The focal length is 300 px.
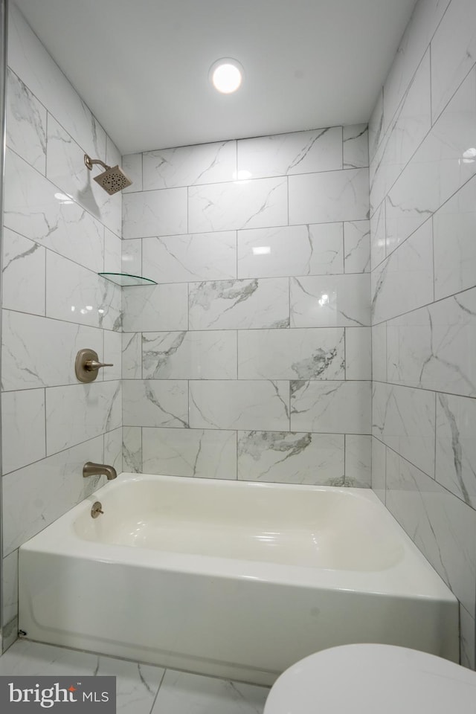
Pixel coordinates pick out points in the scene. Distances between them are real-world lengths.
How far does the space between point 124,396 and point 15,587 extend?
3.18 ft

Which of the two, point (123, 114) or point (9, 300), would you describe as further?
point (123, 114)

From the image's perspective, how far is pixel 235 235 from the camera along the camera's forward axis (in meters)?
1.72

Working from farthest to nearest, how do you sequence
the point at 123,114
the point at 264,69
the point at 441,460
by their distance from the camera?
the point at 123,114 → the point at 264,69 → the point at 441,460

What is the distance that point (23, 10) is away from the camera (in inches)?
44.4

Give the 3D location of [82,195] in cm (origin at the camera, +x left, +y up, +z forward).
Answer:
(78, 81, 150)

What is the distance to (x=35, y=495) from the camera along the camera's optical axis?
118cm

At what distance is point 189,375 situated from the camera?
5.79ft

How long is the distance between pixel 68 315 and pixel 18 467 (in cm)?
67

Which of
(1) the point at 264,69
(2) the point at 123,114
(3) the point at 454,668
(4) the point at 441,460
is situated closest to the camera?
(3) the point at 454,668

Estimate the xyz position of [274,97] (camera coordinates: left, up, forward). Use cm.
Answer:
(-18, 128, 147)

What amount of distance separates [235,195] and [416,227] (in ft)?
3.40

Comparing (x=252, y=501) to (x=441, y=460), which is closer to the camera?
(x=441, y=460)

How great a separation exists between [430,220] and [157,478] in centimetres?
179

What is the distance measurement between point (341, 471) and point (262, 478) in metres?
0.44

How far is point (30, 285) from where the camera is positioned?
3.82 ft

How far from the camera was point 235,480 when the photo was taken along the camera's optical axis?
172 centimetres

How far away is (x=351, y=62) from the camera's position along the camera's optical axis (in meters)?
1.32

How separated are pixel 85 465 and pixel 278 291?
136cm

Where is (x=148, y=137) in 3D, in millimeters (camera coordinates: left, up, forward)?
(524, 1281, 1744)

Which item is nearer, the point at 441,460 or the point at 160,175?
the point at 441,460

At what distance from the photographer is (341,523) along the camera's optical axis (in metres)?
1.53

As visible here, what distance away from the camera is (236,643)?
967mm
